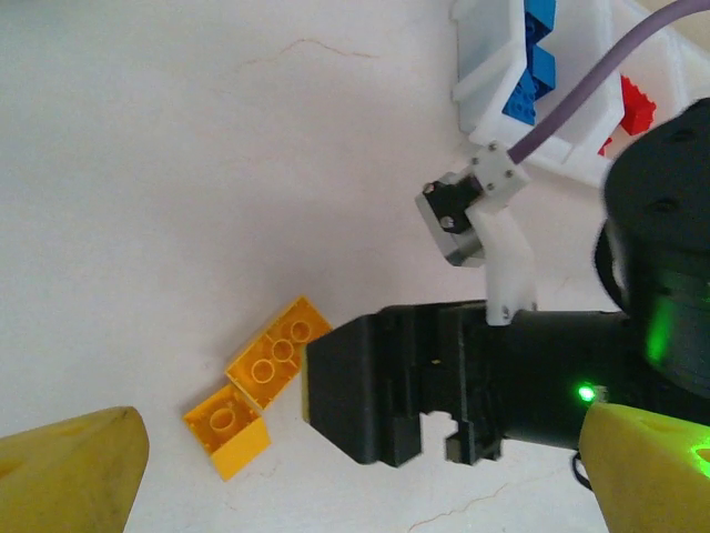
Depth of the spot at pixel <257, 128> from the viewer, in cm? 29.6 cm.
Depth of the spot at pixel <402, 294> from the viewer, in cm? 32.6 cm.
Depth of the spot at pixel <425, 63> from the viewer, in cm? 38.6 cm.
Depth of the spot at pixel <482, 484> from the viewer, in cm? 32.7 cm.
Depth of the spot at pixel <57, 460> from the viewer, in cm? 7.0 cm.
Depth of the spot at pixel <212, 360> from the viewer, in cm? 25.2 cm.
